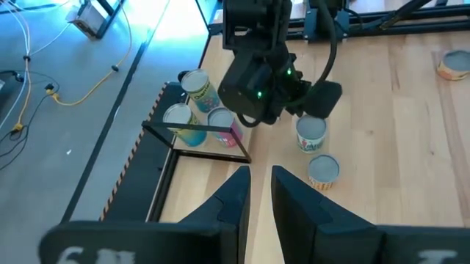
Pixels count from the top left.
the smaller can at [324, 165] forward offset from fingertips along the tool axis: 0.346 metres
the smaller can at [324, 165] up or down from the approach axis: down
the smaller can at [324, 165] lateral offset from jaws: right 0.169 metres
